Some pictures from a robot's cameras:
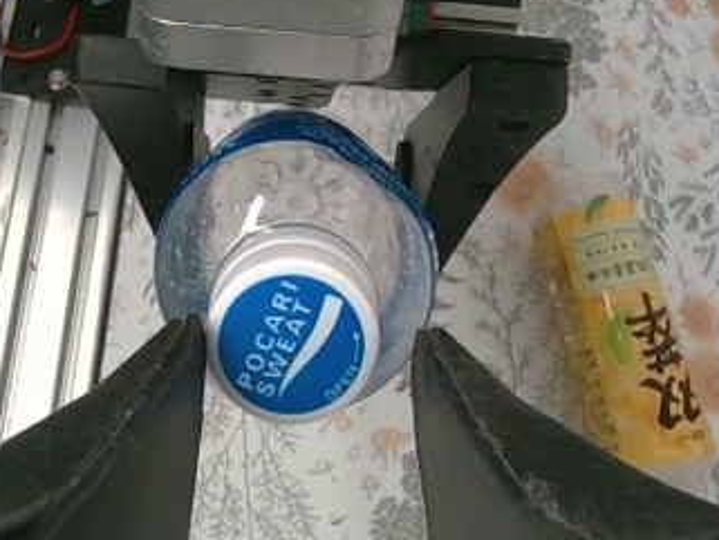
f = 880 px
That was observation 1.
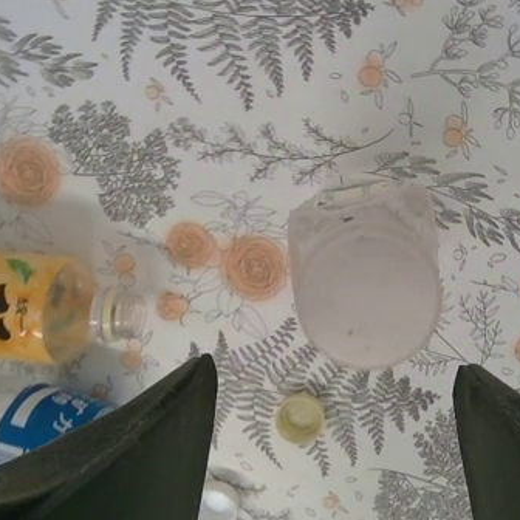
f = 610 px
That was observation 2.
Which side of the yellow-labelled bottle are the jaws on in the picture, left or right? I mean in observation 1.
left
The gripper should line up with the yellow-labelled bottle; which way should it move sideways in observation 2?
left
